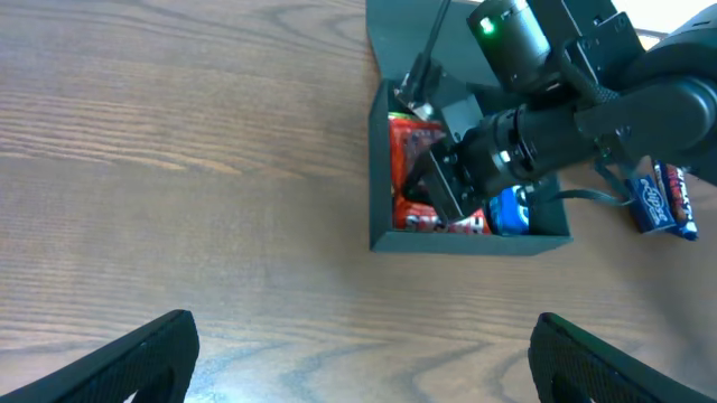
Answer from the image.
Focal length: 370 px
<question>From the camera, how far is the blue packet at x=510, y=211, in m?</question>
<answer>The depth is 0.413 m.</answer>
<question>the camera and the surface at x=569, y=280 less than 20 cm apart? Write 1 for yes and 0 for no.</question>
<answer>0</answer>
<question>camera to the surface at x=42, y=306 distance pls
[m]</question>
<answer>Looks like 0.337 m.</answer>
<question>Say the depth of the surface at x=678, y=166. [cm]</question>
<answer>That's 17.6 cm.</answer>
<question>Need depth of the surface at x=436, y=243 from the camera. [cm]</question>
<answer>I'd say 37.6 cm.</answer>
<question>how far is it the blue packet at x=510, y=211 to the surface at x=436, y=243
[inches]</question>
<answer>~4.1 in</answer>
